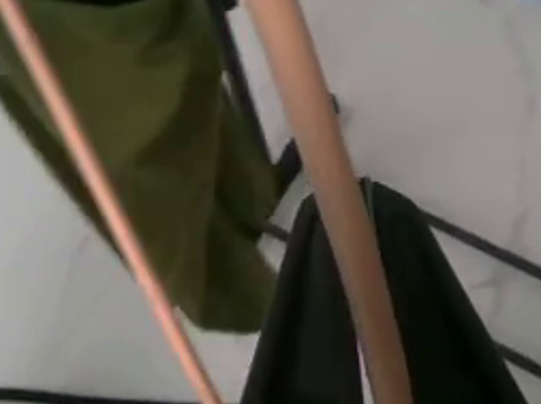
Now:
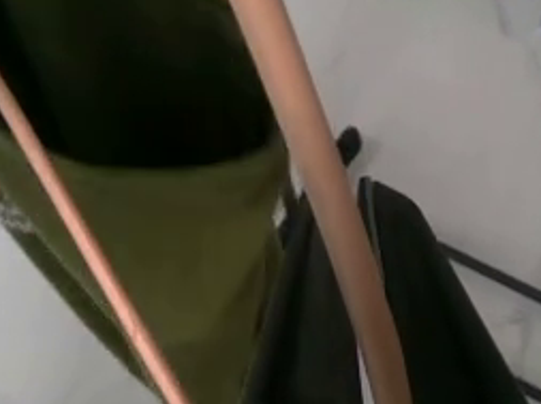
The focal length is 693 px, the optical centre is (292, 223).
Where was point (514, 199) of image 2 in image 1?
[489, 165]
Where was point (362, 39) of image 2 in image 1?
[340, 6]
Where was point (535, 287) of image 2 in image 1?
[509, 251]
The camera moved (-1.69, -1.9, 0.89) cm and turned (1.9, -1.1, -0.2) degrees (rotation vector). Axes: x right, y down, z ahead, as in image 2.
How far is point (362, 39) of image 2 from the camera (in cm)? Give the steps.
In image 1: (340, 6)
Lens distortion: small
Corrected for the turn = (340, 6) rotated by (-1.9, 1.1, 0.2) degrees = (354, 31)
Shift in x = 354 - 362 = -8 px, too small to triangulate
Depth by eye ~ 135.2 cm
